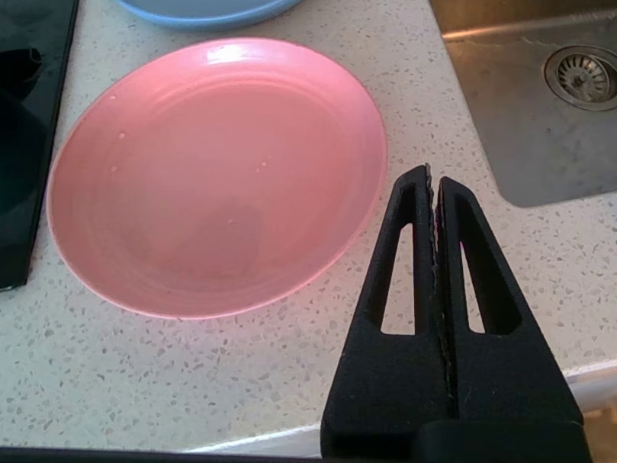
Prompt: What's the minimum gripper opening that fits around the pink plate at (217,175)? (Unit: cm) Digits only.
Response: 19.7

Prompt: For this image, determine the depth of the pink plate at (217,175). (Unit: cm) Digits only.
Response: 31.5

